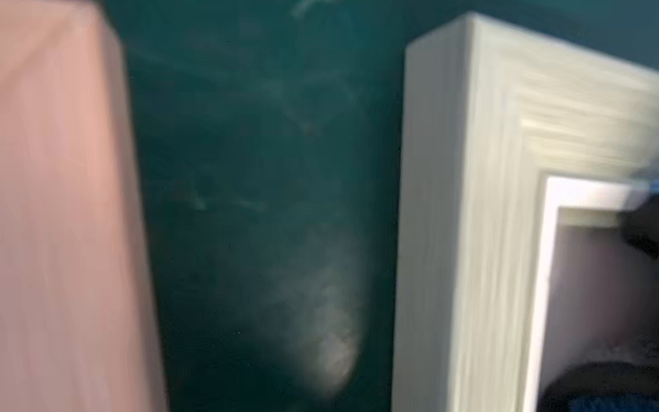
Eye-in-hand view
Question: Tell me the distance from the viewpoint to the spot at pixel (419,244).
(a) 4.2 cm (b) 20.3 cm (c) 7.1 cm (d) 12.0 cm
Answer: c

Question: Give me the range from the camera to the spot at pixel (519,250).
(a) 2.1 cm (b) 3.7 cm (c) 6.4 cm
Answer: c

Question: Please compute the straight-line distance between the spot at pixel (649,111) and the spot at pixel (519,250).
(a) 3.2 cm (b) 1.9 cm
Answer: a

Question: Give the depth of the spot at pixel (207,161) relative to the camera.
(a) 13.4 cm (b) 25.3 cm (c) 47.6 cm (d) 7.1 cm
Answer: d

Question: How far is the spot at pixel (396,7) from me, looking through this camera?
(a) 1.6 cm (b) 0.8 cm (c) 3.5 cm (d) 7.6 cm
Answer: d

